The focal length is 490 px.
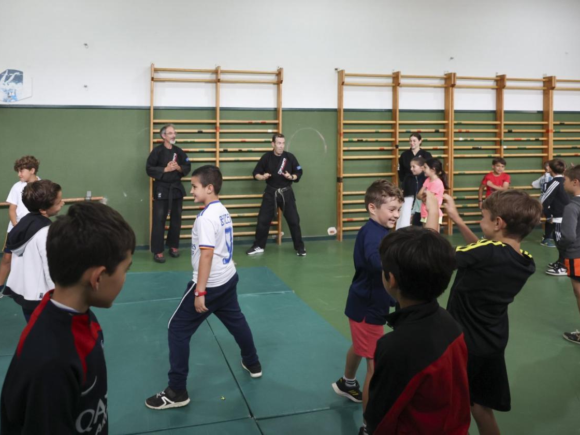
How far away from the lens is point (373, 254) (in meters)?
2.56

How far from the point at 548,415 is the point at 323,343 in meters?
1.65

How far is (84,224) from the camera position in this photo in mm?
1320

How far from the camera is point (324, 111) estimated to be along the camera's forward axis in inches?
331

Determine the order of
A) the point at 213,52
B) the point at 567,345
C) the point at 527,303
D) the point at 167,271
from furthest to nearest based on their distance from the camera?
the point at 213,52 → the point at 167,271 → the point at 527,303 → the point at 567,345

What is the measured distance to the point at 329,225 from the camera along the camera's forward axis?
341 inches

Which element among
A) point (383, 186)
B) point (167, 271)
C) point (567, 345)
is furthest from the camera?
point (167, 271)

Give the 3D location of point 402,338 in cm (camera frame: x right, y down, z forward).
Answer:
(34, 37, 149)

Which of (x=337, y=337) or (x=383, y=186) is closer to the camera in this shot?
(x=383, y=186)

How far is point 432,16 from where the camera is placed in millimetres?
8792

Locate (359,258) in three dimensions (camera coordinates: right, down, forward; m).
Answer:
(0.38, 0.22, 2.68)

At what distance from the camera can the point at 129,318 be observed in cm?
447

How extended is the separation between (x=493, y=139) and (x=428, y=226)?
296 inches

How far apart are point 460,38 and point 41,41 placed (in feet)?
23.1

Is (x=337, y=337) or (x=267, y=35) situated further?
(x=267, y=35)

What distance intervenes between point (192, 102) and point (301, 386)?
5.72 m

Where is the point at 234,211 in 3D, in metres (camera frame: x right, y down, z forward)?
(-0.92, -0.10, 8.18)

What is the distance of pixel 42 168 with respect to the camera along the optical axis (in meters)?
7.37

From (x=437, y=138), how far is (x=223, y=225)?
268 inches

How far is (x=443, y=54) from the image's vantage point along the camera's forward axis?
29.1ft

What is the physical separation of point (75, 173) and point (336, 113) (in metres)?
4.36

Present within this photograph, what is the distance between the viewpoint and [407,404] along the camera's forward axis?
1502mm

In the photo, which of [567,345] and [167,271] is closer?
[567,345]
